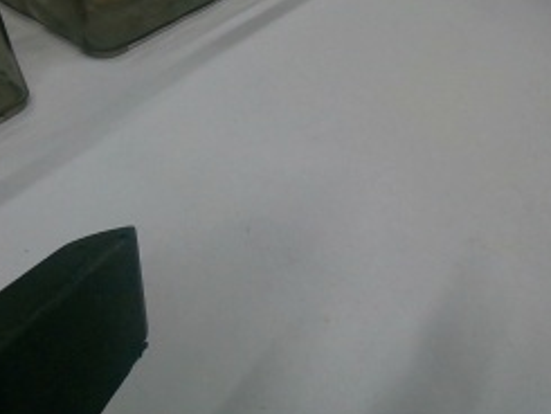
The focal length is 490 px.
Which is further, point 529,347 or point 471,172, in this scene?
point 471,172

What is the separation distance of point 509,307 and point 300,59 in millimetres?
141

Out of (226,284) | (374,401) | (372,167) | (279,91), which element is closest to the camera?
(374,401)

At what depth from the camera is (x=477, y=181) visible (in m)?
0.184

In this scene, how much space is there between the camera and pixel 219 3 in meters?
0.250

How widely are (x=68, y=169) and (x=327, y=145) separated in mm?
92

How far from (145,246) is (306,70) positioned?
4.43 inches

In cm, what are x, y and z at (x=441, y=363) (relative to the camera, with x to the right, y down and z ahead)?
(4.8, 4.5, 13.5)

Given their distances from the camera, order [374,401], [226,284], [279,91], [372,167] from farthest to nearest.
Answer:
[279,91]
[372,167]
[226,284]
[374,401]

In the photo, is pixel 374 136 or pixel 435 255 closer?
pixel 435 255

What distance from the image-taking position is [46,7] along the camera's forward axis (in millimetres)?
209

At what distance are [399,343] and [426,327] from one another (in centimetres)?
1.1

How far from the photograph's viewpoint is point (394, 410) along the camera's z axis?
0.126 meters

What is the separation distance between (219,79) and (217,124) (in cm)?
2.9

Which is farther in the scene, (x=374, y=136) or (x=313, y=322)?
(x=374, y=136)

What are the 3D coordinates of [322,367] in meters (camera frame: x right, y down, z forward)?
(0.013, 0.044, 0.133)

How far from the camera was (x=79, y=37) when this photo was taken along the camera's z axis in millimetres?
208

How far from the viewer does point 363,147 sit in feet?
0.626

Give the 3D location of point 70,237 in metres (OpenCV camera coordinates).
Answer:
(-0.062, 0.009, 0.155)

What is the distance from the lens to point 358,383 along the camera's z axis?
131mm

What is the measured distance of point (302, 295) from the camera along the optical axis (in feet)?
0.482

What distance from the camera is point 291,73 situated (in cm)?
21.8
